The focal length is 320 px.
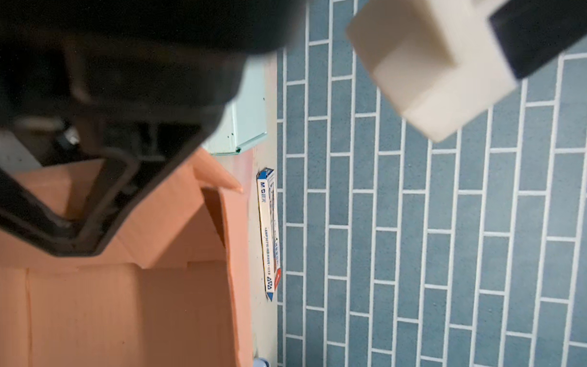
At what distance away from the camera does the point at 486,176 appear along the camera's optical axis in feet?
1.96

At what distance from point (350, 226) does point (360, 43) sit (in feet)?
1.87

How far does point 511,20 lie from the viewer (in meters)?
0.07

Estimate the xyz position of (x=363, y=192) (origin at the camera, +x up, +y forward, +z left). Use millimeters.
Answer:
(-18, 632, -122)

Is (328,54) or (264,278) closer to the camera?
(264,278)

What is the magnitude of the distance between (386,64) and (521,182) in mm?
610

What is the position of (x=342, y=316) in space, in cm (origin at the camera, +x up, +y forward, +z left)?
(-24.5, 64.7, -9.1)

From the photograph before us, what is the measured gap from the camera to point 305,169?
2.136 feet

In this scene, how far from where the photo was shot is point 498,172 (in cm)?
59.5

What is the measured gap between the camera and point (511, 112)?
0.59 metres

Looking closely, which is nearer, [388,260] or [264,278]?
[264,278]

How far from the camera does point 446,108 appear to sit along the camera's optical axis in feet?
0.28

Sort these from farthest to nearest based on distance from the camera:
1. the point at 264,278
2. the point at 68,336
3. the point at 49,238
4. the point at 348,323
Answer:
the point at 348,323
the point at 264,278
the point at 68,336
the point at 49,238

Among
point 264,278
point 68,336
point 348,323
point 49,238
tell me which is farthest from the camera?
point 348,323

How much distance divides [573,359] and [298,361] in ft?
1.48

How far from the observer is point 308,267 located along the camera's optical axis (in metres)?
0.66

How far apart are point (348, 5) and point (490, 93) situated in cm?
60.8

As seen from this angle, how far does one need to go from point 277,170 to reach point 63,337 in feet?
1.79

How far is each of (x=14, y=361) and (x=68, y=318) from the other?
0.03 meters

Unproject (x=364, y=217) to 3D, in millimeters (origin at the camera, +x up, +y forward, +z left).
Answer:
(-62, 634, -125)

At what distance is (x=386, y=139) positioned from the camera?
623mm

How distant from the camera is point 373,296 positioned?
636mm

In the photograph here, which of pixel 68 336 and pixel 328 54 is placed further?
pixel 328 54
